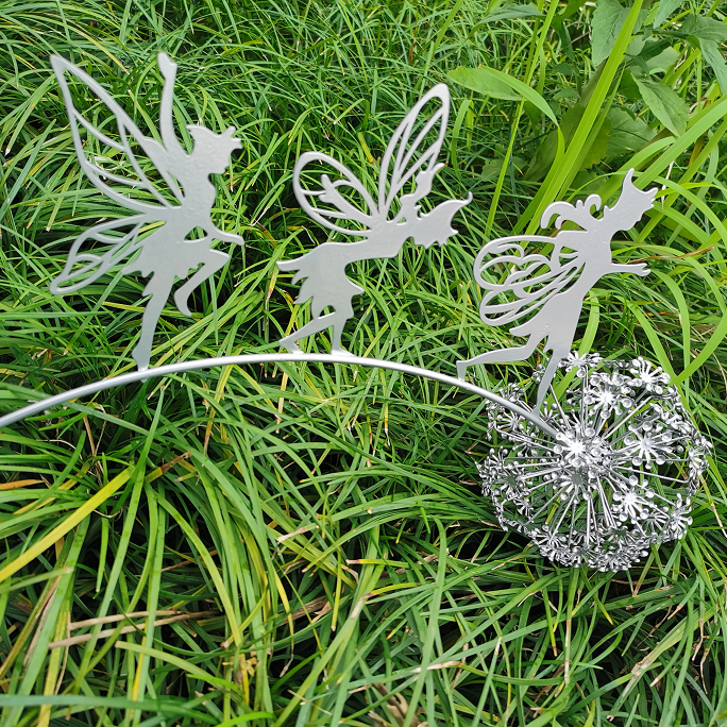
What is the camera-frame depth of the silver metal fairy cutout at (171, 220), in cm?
35.8
